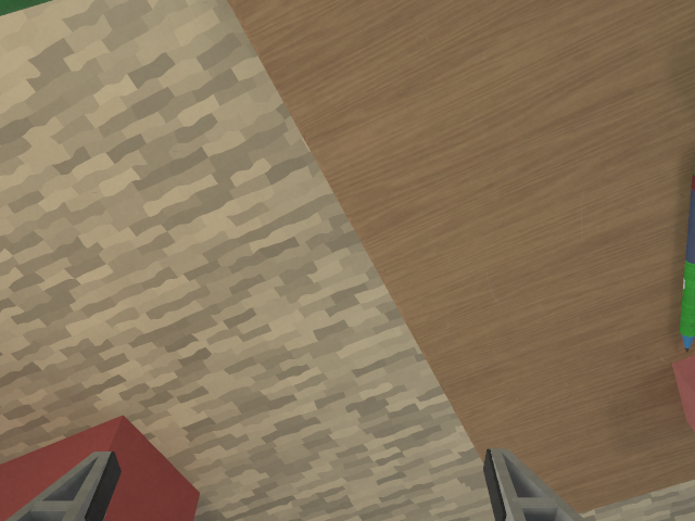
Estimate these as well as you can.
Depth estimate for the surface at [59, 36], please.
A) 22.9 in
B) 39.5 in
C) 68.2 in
B
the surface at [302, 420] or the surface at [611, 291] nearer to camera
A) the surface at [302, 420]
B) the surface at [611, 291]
B
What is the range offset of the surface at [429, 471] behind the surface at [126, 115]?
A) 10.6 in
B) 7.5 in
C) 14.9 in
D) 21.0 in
D
